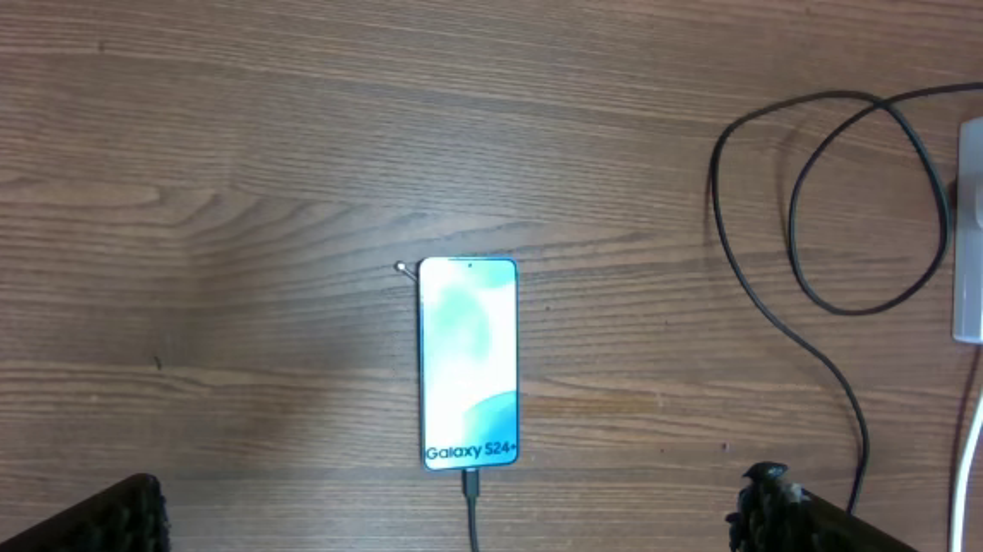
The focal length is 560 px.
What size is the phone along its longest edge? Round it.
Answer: 0.16 m
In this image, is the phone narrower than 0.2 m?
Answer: Yes
